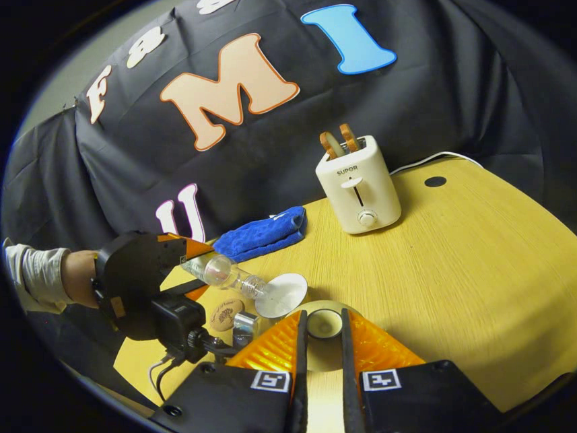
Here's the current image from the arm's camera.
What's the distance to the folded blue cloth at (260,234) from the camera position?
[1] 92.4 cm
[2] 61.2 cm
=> 2
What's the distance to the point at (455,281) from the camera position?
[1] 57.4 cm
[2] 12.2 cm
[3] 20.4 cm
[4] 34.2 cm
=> 3
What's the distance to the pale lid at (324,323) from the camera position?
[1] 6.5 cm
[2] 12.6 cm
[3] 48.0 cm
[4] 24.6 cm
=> 2
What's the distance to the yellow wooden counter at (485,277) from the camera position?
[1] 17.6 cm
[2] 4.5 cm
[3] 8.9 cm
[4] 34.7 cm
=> 1
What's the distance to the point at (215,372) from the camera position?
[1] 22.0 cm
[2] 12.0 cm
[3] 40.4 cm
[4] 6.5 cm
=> 4
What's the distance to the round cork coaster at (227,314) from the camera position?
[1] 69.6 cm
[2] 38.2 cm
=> 2
